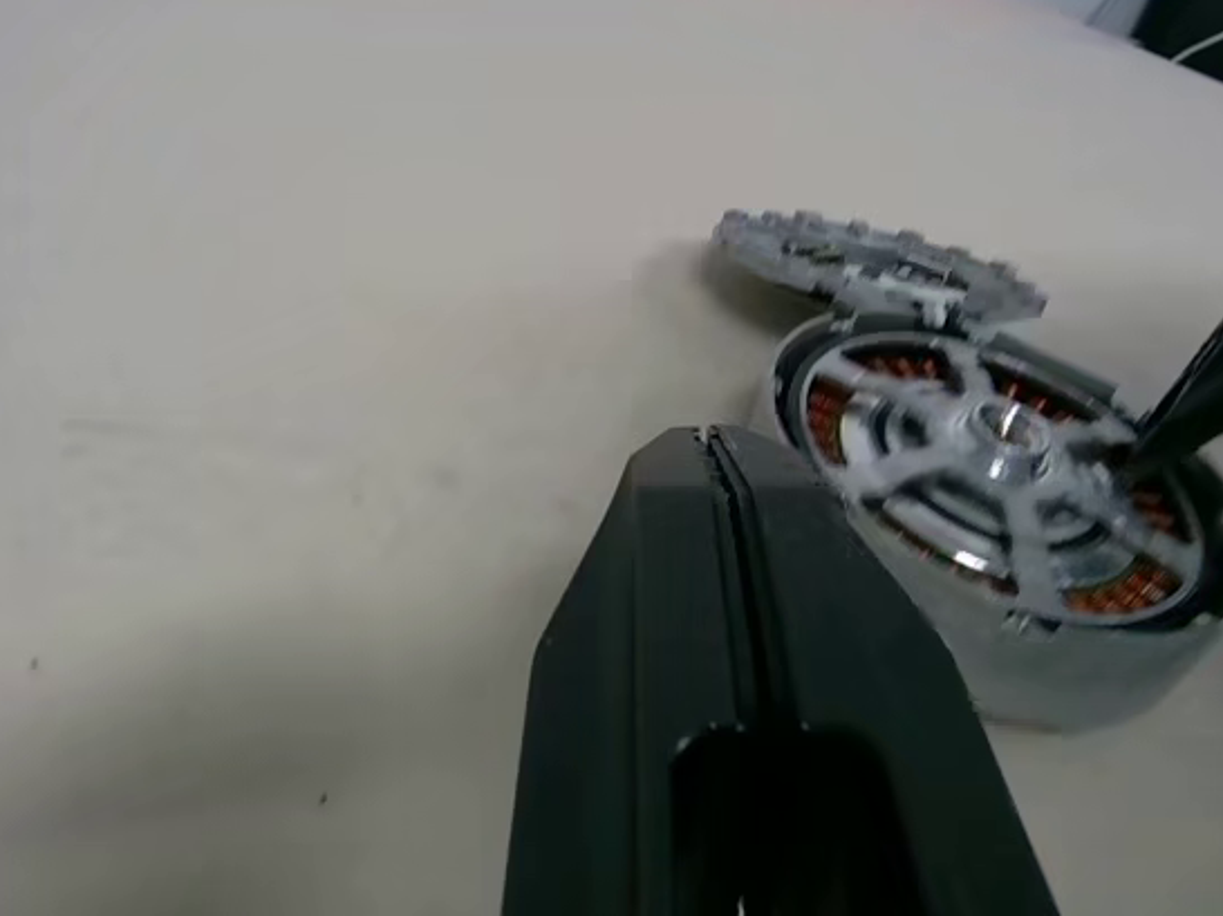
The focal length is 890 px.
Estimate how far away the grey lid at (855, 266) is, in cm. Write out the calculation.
True size ≈ 9.1 cm
Edge pixels: (712, 239), (1045, 302)
Apparent size = √((1045 - 712)² + (302 - 239)²) = 339 px
Depth = focal length · true size / apparent size = 890 · 9.1 / 339 = 23.9 cm
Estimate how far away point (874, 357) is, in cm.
19.6
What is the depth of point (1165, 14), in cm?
86.1
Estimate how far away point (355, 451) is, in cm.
17.6
